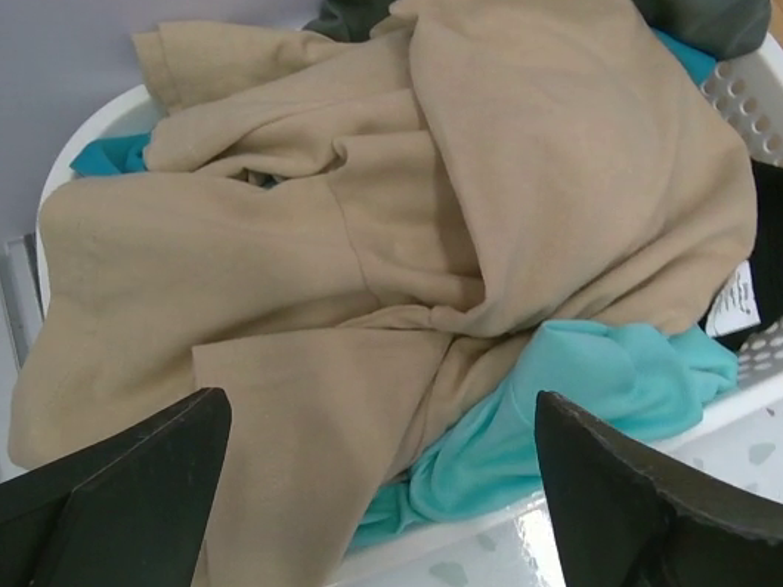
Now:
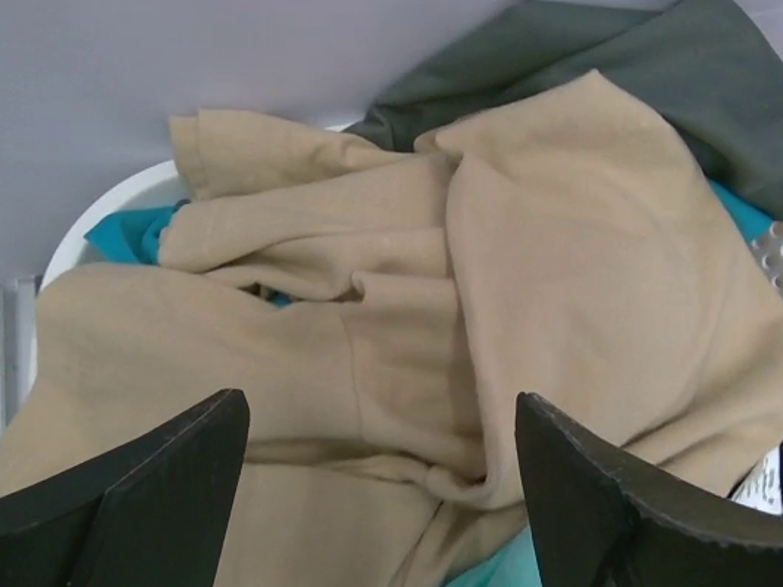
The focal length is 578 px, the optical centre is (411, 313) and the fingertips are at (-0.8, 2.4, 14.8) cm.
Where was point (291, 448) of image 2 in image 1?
[301, 314]
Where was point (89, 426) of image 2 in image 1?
[109, 333]
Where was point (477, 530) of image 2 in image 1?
[486, 361]
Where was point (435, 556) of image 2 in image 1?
[451, 390]
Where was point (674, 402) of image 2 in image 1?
[647, 225]
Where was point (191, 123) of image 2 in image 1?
[154, 37]
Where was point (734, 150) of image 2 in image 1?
out of view
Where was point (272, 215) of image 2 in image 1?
[248, 107]
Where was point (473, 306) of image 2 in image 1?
[449, 146]
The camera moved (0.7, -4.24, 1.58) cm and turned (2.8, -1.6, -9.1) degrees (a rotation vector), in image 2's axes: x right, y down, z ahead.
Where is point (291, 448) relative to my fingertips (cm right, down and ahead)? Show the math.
In image 1: (301, 314)
Lens distortion: small
With the camera's turn undone = (301, 314) rotated by (-2.8, 1.6, 9.1) degrees = (317, 326)
Parallax in y = 326 - 448 = -122 px
Pixels from centre = 326 - 313 = 13 px
Depth = (focal length * move down - pixels from centre * move ahead) / parallax = (578 * (-4.24) - 13 * 1.58) / (-122) = (-2450.72 - 20.54) / (-122) = -2471.26 / (-122) = 20.3 cm
Right of the camera = (x - centre x) * depth / focal length = (291 - 411) * 20.3 / 578 = -4.2 cm
Down from the camera = (y - centre y) * depth / focal length = (448 - 313) * 20.3 / 578 = 4.7 cm
Offset = (right, down, depth) - fingertips = (-4.2, 4.7, 20.3) - (-0.8, 2.4, 14.8) = (-3.4, 2.3, 5.5) cm
Between the fingers? no
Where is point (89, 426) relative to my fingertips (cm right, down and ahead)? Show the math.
In image 1: (109, 333)
Lens distortion: small
With the camera's turn undone = (109, 333) rotated by (-2.8, 1.6, 9.1) degrees = (127, 315)
Parallax in y = 315 - 426 = -111 px
Pixels from centre = 315 - 313 = 2 px
Depth = (focal length * move down - pixels from centre * move ahead) / parallax = (578 * (-4.24) - 2 * 1.58) / (-111) = (-2450.72 - 3.16) / (-111) = -2453.88 / (-111) = 22.1 cm
Right of the camera ≈ -12.5 cm
Down from the camera ≈ 4.4 cm
Offset = (right, down, depth) - fingertips = (-12.5, 4.4, 22.1) - (-0.8, 2.4, 14.8) = (-11.7, 2.0, 7.3) cm
Between the fingers? no
